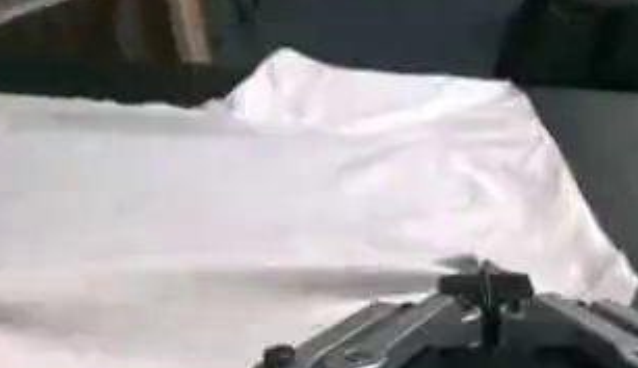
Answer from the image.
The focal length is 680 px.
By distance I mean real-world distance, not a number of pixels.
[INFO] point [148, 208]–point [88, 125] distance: 13 centimetres
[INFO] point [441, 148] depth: 40 centimetres
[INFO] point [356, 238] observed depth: 32 centimetres
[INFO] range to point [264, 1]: 404 centimetres
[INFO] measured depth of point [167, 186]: 39 centimetres
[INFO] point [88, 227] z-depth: 36 centimetres
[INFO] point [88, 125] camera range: 47 centimetres
